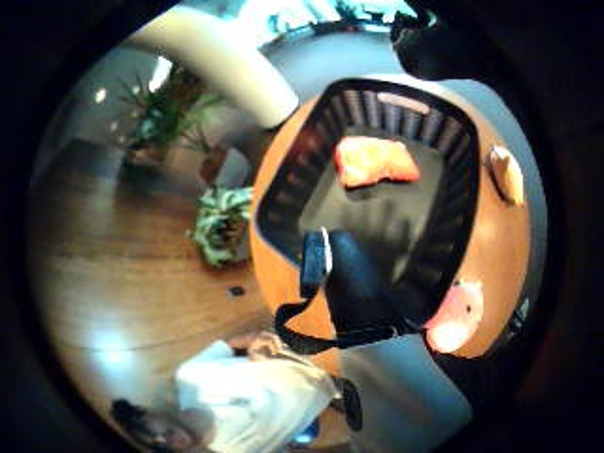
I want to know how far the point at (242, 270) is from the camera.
approx. 49.7 in
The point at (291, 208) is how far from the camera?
approx. 13.4 in
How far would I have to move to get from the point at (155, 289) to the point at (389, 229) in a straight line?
approx. 40.7 in
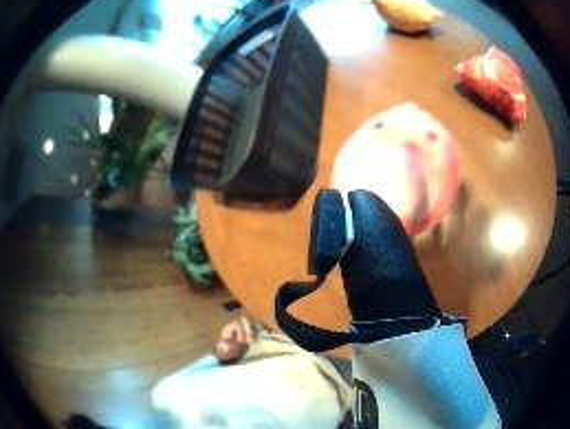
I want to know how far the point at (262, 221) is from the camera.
approx. 12.8 in
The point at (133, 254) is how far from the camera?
approx. 43.9 in
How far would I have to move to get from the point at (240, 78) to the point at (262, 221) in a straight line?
approx. 17.1 in
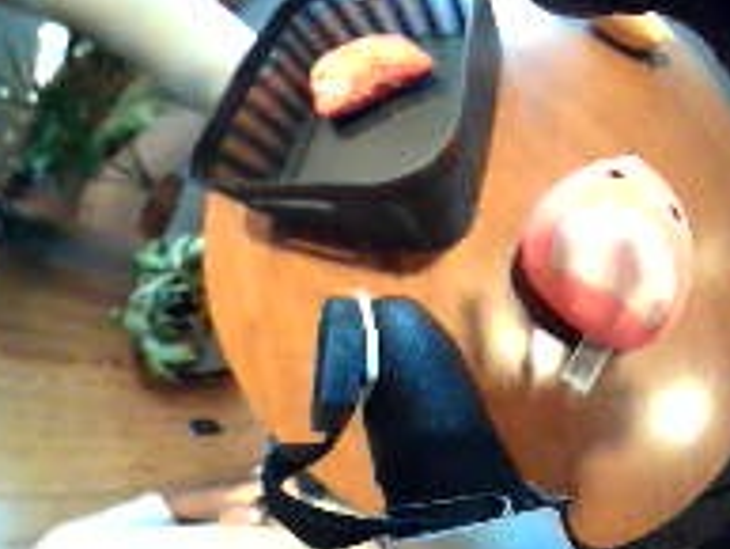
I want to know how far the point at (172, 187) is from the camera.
approx. 66.8 in
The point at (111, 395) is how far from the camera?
approx. 26.1 in
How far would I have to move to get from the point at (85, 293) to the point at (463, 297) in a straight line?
approx. 72.7 in
